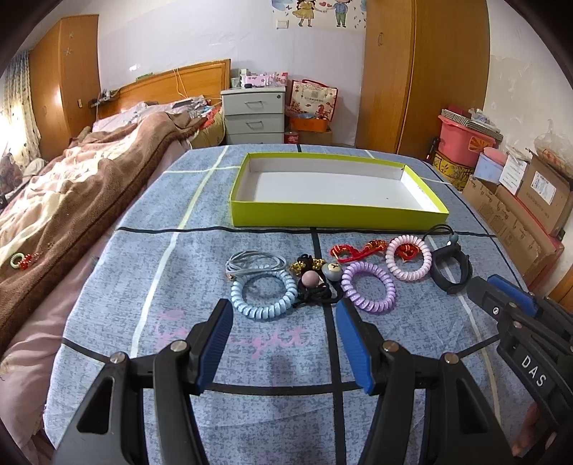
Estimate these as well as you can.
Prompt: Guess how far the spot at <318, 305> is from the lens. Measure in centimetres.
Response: 17.2 centimetres

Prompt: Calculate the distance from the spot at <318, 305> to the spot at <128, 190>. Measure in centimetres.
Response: 59.9 centimetres

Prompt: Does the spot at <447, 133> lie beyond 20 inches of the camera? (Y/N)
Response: Y

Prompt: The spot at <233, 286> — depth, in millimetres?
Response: 179 millimetres

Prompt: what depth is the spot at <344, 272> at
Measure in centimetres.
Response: 18.4 centimetres

